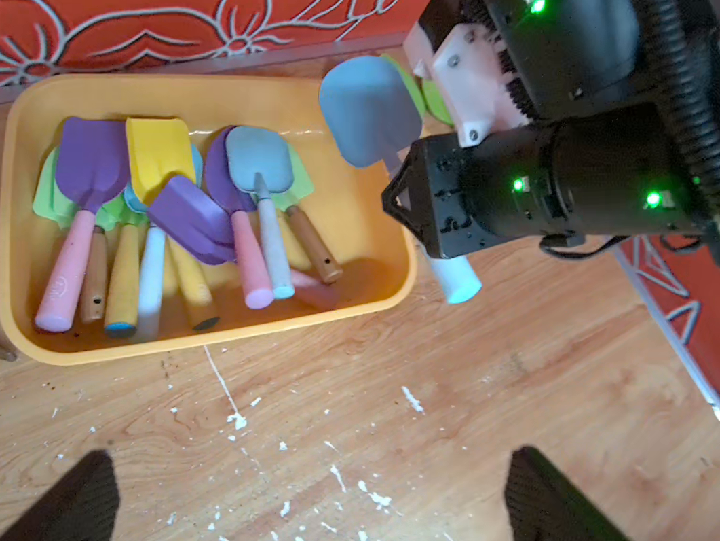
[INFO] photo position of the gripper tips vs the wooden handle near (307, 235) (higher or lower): lower
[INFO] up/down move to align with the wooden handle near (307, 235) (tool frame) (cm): down by 15
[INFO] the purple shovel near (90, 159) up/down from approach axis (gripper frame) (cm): down by 7
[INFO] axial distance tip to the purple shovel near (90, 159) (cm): 34
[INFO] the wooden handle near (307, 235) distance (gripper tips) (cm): 38
